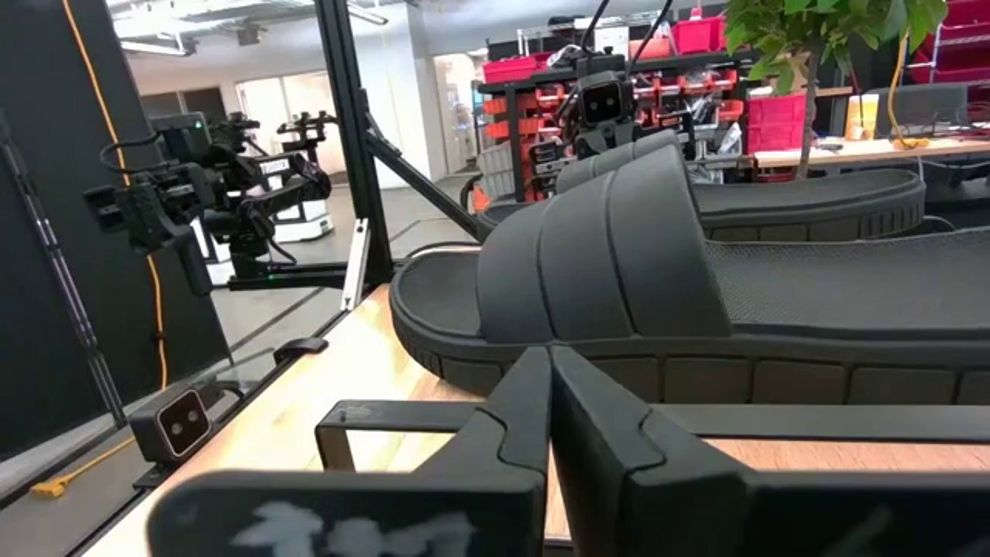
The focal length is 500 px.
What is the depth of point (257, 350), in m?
2.458
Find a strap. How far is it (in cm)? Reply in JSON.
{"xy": [593, 263], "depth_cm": 16.5}
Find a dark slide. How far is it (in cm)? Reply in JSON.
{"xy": [846, 322], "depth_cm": 15.3}
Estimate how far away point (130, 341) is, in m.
1.879
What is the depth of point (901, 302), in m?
0.159
